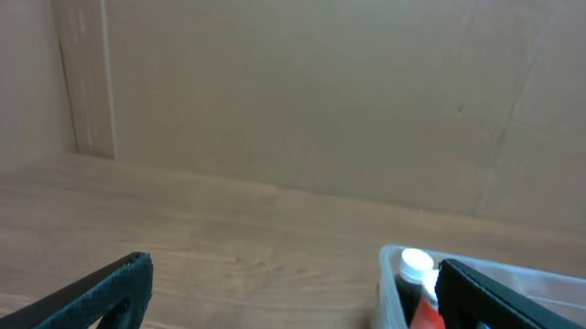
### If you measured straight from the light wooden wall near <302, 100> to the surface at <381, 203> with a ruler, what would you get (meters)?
Approximately 0.281 m

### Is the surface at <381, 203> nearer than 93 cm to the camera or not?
Yes

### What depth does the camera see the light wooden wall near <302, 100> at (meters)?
Approximately 0.594 m

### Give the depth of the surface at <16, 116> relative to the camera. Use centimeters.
Approximately 55.6 cm

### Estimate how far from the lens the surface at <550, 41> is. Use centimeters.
Approximately 52.6 cm

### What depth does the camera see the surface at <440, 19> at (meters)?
Approximately 0.526 m

